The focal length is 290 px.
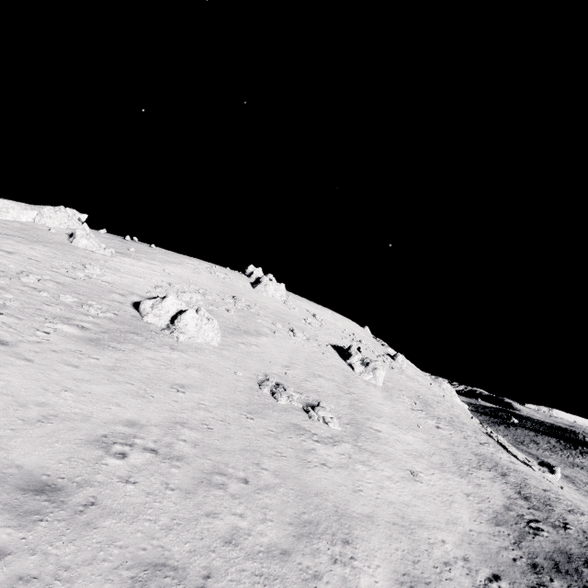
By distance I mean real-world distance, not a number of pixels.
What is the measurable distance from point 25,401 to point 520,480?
37.1 m

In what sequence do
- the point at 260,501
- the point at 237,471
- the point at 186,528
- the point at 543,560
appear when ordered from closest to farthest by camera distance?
the point at 186,528
the point at 260,501
the point at 237,471
the point at 543,560

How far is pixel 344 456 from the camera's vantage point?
18.8 metres

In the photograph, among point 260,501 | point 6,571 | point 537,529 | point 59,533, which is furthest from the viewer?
point 537,529

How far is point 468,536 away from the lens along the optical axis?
54.4 feet

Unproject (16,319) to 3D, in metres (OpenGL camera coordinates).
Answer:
(-15.88, -1.45, -16.86)

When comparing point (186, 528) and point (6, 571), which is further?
point (186, 528)

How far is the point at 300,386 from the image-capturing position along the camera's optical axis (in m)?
26.2

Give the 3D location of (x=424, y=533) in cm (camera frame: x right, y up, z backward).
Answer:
(667, -1229, -1509)

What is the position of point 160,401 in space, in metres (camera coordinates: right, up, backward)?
(-7.03, -5.68, -15.46)

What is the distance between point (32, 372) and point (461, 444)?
36.6 m

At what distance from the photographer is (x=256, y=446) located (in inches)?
610

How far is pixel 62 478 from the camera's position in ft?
30.9

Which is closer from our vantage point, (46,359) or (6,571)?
(6,571)

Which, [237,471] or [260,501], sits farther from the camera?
[237,471]

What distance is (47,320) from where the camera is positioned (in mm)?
18047

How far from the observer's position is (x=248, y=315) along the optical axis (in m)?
37.8

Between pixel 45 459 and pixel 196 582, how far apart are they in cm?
626

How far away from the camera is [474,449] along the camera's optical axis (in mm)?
30828

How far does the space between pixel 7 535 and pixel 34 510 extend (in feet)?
2.61

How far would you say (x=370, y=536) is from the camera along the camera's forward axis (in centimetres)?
1318

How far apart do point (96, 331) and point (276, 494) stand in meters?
15.3

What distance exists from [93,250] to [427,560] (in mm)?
41916
